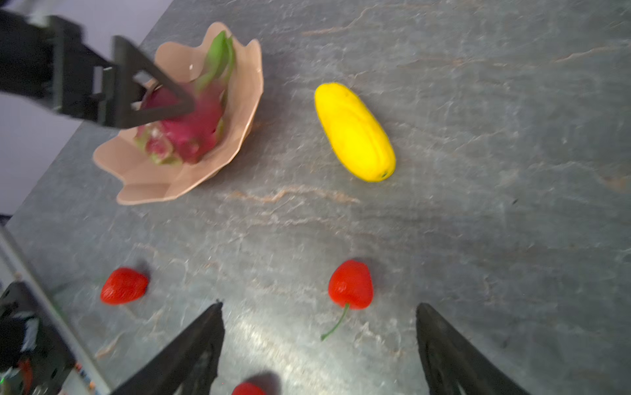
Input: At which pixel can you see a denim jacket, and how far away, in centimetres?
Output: I don't see a denim jacket.
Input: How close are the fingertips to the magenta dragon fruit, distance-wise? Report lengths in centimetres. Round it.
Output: roughly 26cm
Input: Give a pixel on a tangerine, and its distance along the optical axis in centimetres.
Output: I can't spot any tangerine.
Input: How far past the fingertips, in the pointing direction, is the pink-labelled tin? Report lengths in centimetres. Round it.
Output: I can't find the pink-labelled tin in this picture.
